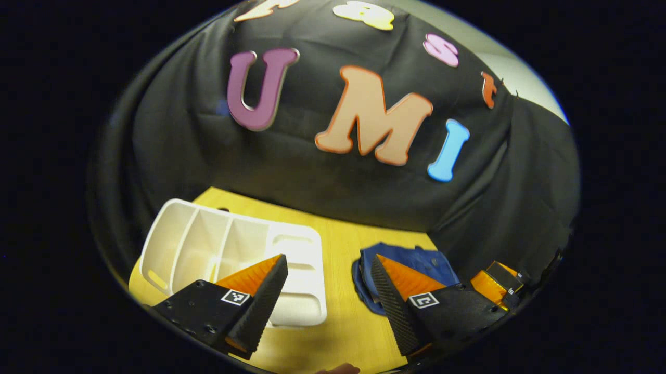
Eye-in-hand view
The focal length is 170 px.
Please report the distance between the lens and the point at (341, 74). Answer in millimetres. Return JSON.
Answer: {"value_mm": 367}
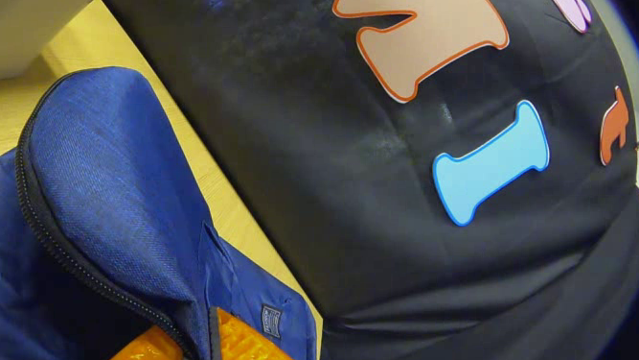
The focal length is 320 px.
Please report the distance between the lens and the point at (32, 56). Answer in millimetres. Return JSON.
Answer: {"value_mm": 174}
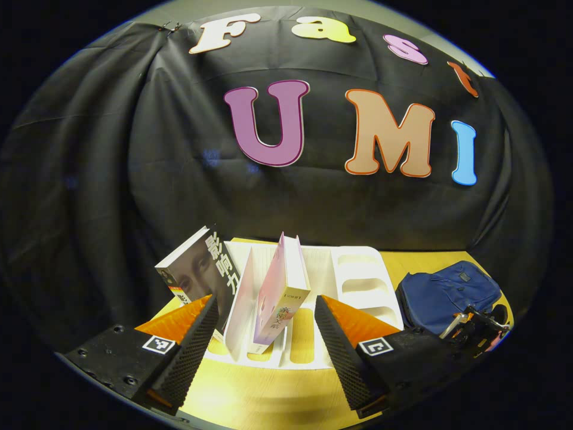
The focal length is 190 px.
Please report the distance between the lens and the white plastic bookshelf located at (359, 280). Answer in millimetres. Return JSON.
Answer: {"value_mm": 296}
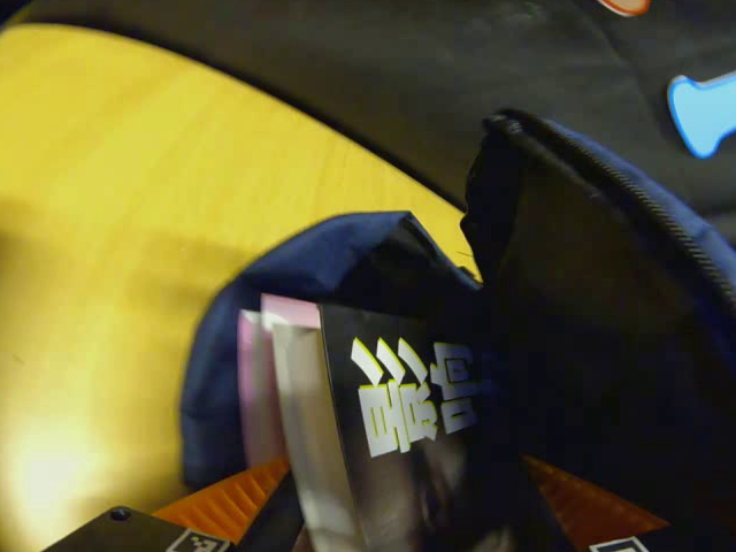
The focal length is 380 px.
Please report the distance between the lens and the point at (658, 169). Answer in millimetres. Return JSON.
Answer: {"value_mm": 247}
